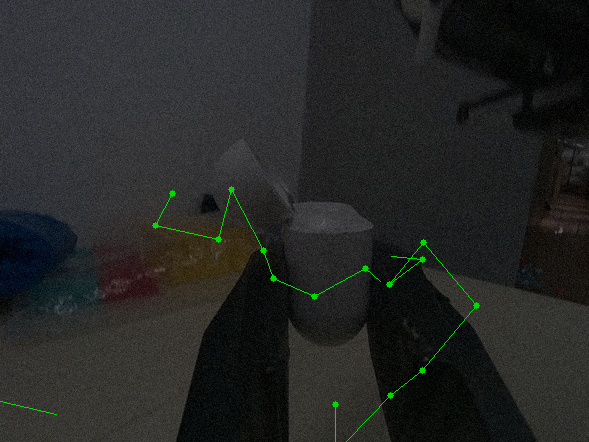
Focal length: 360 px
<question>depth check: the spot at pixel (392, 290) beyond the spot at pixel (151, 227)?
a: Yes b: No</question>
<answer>b</answer>
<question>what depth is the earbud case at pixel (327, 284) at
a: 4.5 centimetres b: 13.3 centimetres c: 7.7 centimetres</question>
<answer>c</answer>
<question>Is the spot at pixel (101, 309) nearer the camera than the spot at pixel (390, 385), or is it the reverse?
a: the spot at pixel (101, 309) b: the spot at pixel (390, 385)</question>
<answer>b</answer>
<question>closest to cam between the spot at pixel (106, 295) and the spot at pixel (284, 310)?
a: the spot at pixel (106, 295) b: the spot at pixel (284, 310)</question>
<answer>b</answer>
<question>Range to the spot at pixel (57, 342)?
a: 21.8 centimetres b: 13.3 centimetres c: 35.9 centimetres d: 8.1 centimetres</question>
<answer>c</answer>
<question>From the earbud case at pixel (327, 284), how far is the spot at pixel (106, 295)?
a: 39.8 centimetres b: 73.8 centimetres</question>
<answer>a</answer>
